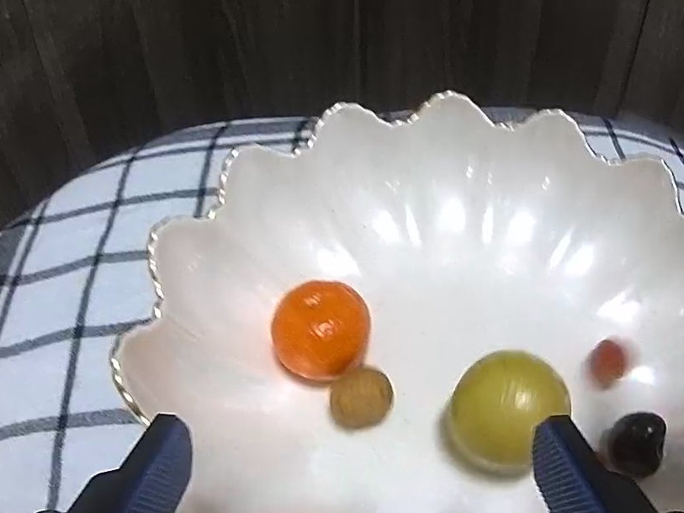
If the goal is to get the green apple farther from the photo's vertical midline, should I tap its left or right side?

Left.

With 12 o'clock as straight ahead, which is closer to the direction of the white scalloped bowl @ (478, 234) for a viewer in front of the camera looking back at it: 9 o'clock or 3 o'clock?

9 o'clock.

If this photo were flipped horizontally, which side would the green apple be on, left or right?

Left.

If a robot told to pick up whichever of the dark cherry @ (638, 441) or the orange mandarin @ (320, 330) is on the right grabbed the wrong one, which did it grab?

The orange mandarin.

If you guide a person sharing the camera's view toward the checked cloth @ (49, 284) by clock directions, with 12 straight ahead, is it closer to 9 o'clock or 3 o'clock?

9 o'clock.

After rotating the image a quarter turn to the right, would the orange mandarin @ (320, 330) sit above or below the dark cherry @ (638, 441)?

Above.

